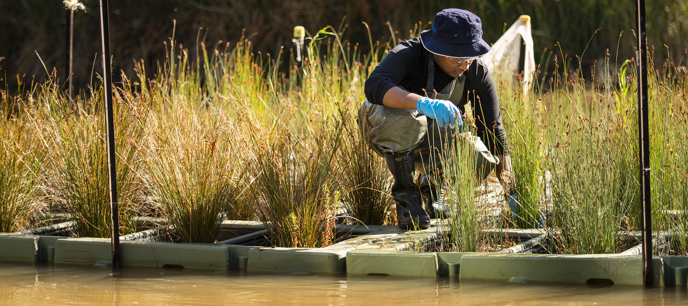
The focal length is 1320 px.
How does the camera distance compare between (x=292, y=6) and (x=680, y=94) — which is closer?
(x=680, y=94)

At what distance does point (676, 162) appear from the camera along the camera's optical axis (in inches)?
200

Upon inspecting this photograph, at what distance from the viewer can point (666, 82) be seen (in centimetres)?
554

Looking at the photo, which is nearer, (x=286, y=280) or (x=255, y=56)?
(x=286, y=280)

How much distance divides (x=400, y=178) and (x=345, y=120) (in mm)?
513

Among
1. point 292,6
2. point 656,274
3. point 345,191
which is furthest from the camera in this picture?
point 292,6

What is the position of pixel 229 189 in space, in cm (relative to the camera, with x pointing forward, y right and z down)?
(573, -50, 16)

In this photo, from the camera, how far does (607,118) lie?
17.2 feet

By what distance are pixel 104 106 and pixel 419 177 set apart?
191cm

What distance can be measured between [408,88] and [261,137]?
1.03 meters

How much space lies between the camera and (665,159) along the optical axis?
5324 mm

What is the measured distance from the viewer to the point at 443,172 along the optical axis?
16.8ft

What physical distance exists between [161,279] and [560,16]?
12282mm

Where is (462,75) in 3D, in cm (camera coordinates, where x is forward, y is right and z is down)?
(605, 54, -36)

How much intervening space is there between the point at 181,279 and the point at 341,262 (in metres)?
0.62

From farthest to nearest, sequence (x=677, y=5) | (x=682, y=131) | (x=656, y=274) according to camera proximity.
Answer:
(x=677, y=5) → (x=682, y=131) → (x=656, y=274)

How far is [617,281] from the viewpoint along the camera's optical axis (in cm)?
446

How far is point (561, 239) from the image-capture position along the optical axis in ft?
16.1

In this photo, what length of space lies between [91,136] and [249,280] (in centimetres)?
130

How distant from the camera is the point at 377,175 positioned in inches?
247

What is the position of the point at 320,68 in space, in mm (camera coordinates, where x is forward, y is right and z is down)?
(8328, -152, -535)

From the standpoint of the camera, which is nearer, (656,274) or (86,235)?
(656,274)

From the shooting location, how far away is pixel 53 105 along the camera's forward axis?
6121 millimetres
